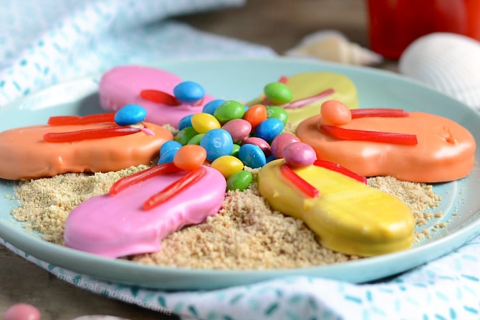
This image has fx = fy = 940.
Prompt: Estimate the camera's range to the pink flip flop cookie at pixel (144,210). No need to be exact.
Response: 353mm

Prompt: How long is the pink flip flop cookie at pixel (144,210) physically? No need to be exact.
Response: 64mm

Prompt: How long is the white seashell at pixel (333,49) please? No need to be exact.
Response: 62mm

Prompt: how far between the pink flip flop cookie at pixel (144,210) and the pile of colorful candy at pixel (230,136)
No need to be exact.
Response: 63mm

